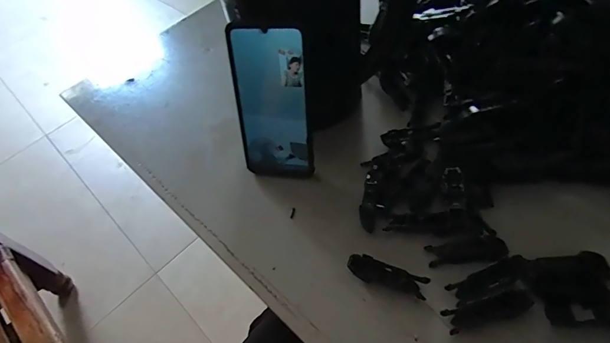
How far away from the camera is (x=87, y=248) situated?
107.8 centimetres

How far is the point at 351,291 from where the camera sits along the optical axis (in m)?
0.351

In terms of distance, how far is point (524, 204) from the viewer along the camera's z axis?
368 millimetres

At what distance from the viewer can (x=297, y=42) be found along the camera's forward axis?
34.1cm

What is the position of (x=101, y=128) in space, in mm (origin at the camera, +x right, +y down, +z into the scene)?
(-279, -60, 516)

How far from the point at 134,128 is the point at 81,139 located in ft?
3.331

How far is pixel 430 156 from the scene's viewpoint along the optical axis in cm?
41.6

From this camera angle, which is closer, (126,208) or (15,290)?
(15,290)

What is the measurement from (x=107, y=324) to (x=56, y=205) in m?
0.530

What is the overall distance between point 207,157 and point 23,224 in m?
1.090

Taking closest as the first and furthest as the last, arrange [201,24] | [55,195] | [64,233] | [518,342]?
[518,342], [201,24], [64,233], [55,195]

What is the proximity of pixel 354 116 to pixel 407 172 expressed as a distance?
0.119 m

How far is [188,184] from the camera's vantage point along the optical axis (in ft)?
1.506

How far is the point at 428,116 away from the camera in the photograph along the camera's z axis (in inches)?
17.72

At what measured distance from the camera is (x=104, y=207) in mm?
1169

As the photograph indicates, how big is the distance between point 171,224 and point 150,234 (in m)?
0.069

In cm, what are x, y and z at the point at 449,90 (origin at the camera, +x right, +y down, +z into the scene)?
(17.0, -9.5, 44.2)

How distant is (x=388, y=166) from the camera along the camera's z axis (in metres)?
0.410

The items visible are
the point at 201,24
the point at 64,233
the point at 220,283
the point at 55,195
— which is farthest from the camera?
the point at 55,195

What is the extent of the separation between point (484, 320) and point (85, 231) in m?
1.137

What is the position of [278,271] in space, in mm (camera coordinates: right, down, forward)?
(-26, 99, 371)

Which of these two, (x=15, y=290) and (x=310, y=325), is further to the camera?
(x=15, y=290)
